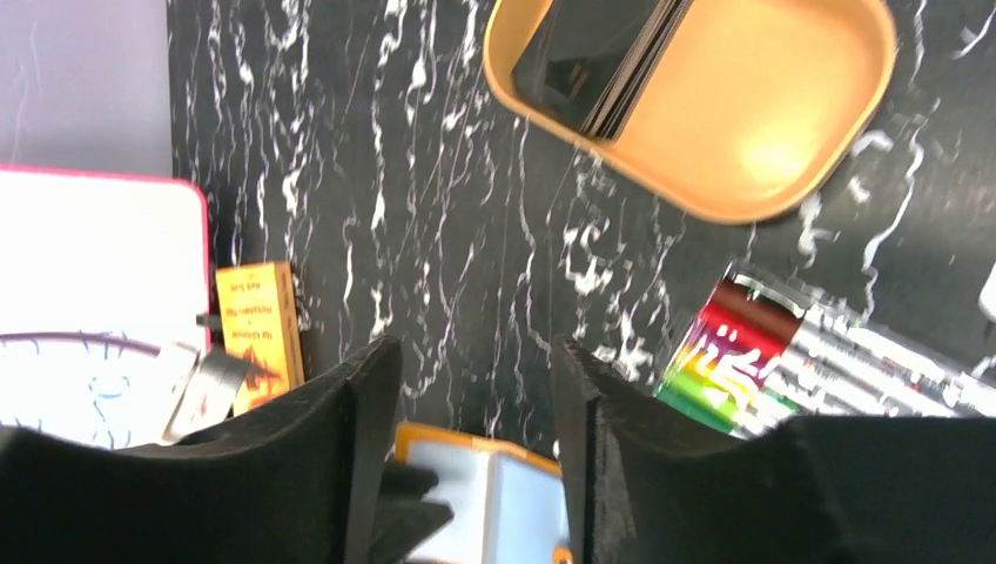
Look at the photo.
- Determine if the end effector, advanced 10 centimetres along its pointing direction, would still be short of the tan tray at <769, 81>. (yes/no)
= yes
